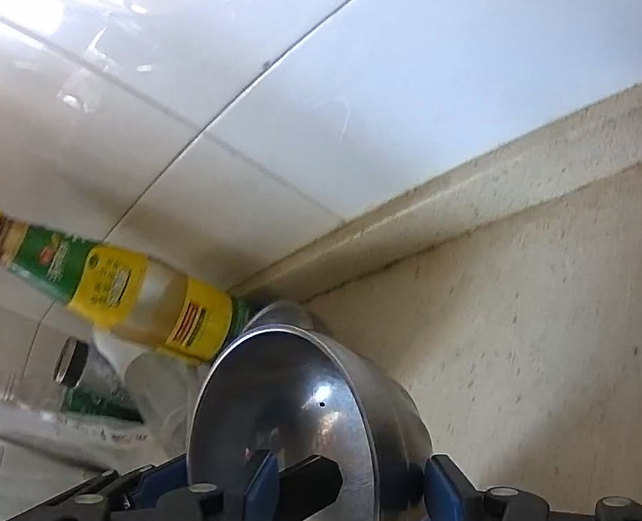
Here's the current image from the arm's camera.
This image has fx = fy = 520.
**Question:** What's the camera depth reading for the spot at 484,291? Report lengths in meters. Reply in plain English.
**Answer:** The range from the camera to the spot at 484,291 is 0.306 m.

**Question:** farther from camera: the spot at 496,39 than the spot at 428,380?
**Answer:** Nope.

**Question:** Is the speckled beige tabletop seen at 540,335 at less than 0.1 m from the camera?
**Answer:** Nope.

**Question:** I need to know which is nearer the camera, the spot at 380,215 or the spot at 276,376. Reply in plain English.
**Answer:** Weighing the spot at 380,215 against the spot at 276,376 for camera distance, the nearer is the spot at 276,376.

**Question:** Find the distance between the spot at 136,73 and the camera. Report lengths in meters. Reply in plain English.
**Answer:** The distance from the camera to the spot at 136,73 comes out to 0.276 m.

